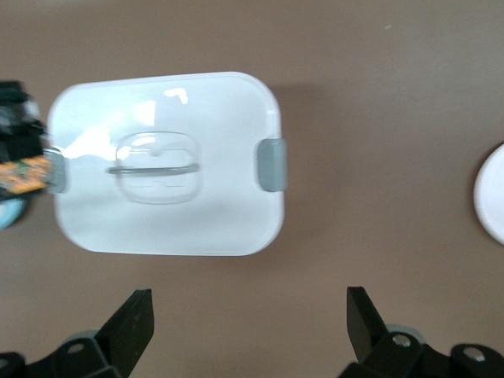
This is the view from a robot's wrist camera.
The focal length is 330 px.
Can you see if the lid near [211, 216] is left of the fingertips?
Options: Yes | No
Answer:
Yes
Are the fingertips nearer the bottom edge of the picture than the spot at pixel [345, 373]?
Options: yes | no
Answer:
no
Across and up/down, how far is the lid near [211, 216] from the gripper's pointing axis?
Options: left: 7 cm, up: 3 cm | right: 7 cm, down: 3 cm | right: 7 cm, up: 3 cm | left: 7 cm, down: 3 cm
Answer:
left: 7 cm, down: 3 cm
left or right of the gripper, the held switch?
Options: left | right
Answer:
left
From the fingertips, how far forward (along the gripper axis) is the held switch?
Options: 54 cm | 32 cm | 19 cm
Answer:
19 cm
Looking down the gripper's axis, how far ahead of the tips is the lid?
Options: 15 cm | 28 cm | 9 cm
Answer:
28 cm
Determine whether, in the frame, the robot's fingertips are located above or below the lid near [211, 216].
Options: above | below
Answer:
below
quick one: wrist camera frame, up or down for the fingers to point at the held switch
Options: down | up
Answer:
up
